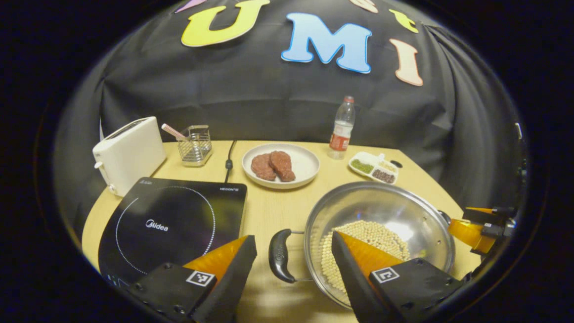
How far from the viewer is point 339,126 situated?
469 millimetres

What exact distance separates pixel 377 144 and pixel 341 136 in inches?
11.99

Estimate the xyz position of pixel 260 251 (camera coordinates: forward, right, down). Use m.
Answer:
(0.223, -0.045, 0.169)

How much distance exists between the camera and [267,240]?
0.798ft

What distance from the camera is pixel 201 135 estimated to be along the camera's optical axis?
0.424 metres

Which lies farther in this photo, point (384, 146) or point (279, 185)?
point (384, 146)

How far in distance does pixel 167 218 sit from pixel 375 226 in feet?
1.239

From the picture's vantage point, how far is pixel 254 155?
47.7cm

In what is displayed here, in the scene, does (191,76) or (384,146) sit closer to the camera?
(191,76)

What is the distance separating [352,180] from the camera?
419 mm

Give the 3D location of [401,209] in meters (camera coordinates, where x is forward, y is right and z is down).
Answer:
(0.249, 0.235, 0.108)

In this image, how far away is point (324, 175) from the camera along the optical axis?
430 mm

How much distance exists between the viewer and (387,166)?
462mm

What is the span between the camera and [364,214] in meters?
0.266

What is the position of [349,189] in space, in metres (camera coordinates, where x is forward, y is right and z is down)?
(0.261, 0.112, 0.056)

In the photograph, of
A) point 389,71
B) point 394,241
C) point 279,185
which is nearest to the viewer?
point 394,241

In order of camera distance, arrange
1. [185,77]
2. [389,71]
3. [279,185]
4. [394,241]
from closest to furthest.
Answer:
[394,241], [279,185], [185,77], [389,71]

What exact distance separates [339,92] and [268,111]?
28.9 cm

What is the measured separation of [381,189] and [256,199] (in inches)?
10.51

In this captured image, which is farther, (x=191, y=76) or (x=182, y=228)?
(x=191, y=76)

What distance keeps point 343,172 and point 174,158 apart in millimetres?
579

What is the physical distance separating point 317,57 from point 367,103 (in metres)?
0.291

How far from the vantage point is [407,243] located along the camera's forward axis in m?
0.201
